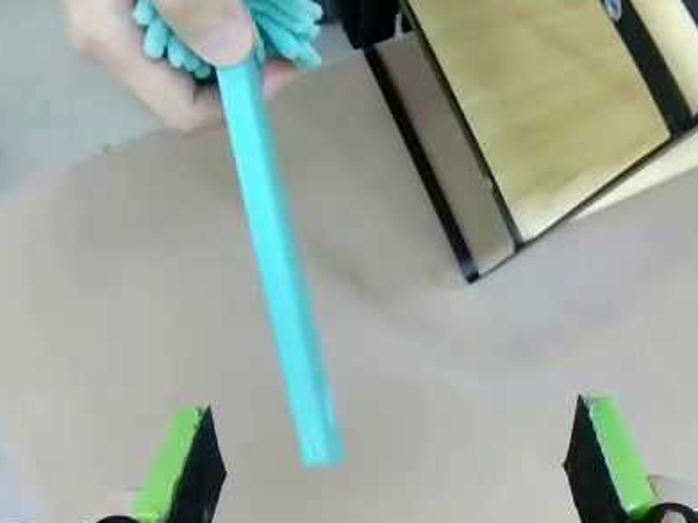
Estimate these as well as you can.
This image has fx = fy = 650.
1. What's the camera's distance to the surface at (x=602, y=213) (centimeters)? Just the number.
48
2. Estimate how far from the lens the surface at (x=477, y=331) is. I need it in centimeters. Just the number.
47
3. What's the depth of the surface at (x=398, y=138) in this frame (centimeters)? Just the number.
49
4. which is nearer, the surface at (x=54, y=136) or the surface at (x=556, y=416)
surface at (x=556, y=416)
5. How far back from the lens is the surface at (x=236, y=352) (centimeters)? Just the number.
47
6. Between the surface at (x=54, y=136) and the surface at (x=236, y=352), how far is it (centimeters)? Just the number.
124
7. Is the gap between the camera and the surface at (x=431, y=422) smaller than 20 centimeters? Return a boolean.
False
